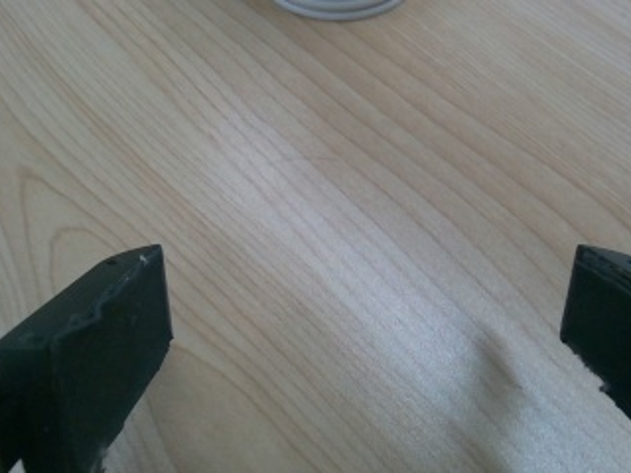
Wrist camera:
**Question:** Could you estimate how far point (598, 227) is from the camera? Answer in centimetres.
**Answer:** about 13.2 centimetres

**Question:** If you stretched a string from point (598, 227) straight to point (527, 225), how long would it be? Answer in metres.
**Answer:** about 0.022 metres

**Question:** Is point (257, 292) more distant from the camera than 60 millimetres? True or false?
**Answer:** true

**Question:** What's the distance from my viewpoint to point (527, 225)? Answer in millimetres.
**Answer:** about 133 millimetres

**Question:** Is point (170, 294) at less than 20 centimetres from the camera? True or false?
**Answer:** true

